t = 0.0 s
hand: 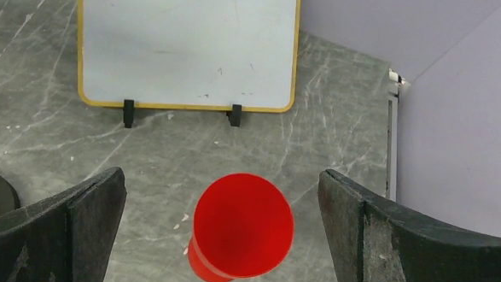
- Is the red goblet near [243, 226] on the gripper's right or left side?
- right
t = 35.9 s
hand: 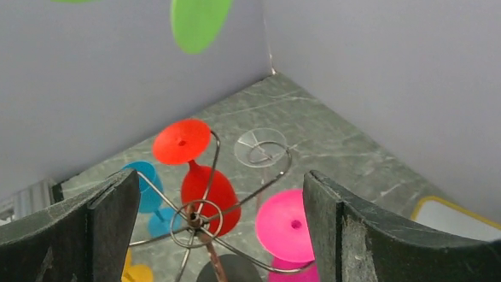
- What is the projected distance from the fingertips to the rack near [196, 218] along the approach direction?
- 2.8 inches
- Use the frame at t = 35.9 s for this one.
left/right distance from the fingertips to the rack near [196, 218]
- left by 1.4 inches
